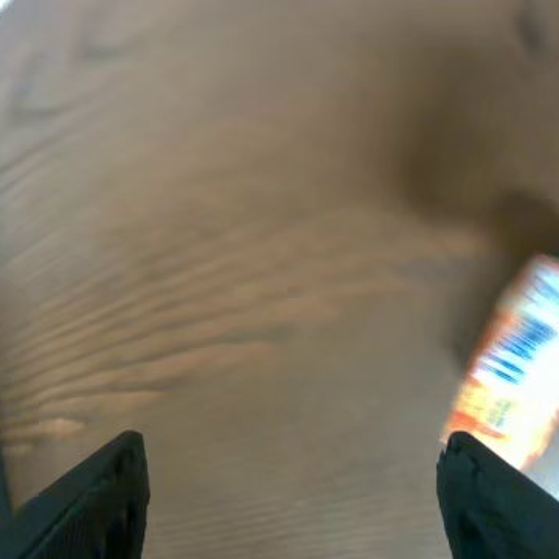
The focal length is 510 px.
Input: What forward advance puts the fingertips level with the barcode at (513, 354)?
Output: 7.1 cm.
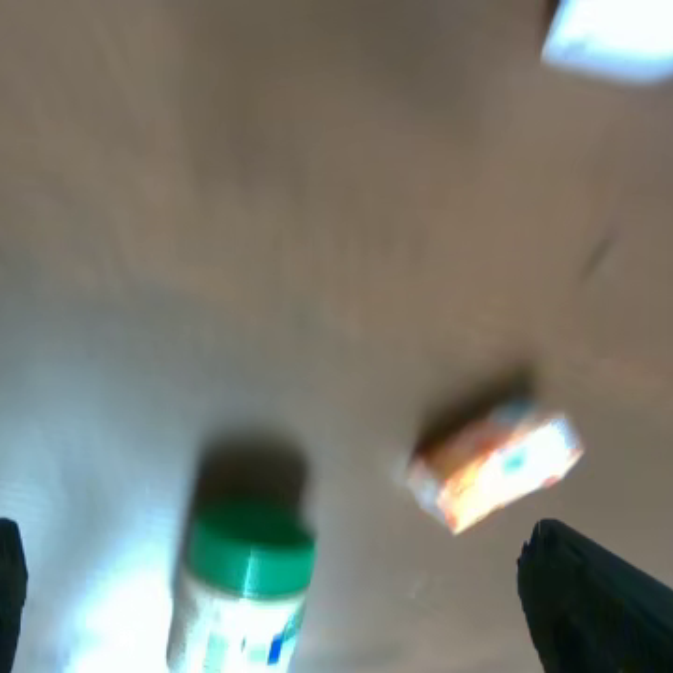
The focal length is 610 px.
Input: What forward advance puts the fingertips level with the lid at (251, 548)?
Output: 15.3 cm.
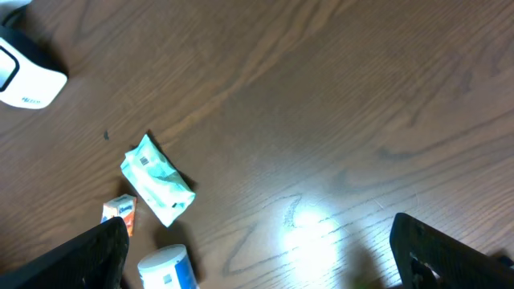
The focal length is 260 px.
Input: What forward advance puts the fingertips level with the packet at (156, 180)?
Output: 27.6 cm.
